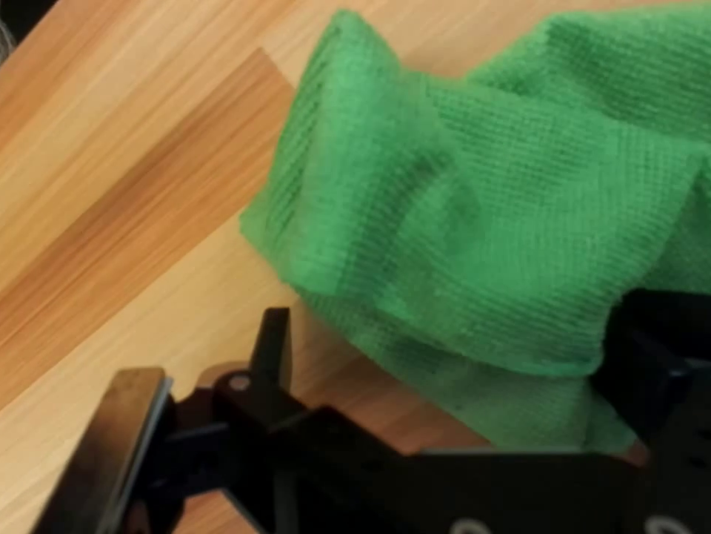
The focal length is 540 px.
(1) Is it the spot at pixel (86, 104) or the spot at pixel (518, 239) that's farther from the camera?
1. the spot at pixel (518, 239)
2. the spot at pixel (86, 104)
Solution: 2
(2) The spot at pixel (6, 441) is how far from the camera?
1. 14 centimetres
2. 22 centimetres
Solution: 2
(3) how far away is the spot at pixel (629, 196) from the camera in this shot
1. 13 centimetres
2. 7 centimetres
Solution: 1
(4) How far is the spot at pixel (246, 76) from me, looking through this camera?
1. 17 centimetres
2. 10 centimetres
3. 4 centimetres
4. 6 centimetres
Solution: 1
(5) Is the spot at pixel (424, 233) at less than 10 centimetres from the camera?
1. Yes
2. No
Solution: 2
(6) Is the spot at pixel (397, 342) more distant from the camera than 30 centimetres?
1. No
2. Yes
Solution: 1
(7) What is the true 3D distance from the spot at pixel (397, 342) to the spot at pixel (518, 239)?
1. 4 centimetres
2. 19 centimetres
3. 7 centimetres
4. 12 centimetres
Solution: 1
